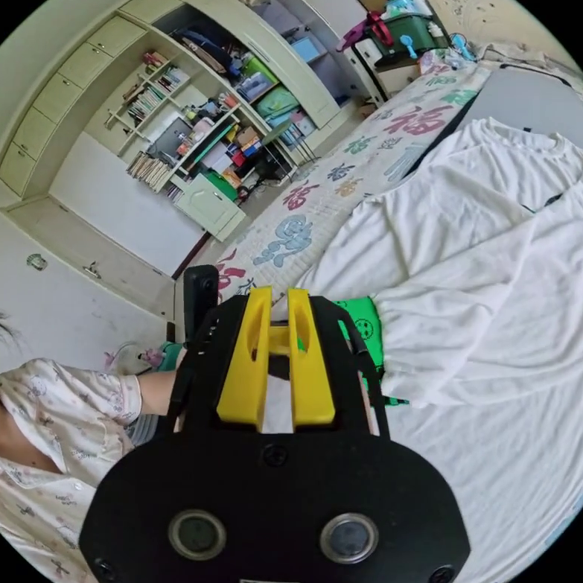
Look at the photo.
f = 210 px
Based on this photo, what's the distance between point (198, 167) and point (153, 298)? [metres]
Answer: 1.789 metres
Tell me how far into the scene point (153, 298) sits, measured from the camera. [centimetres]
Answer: 238.6 centimetres
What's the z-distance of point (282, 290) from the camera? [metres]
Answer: 0.486 metres
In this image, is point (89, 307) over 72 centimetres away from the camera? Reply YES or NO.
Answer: YES
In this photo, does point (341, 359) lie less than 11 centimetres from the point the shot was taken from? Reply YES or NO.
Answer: YES
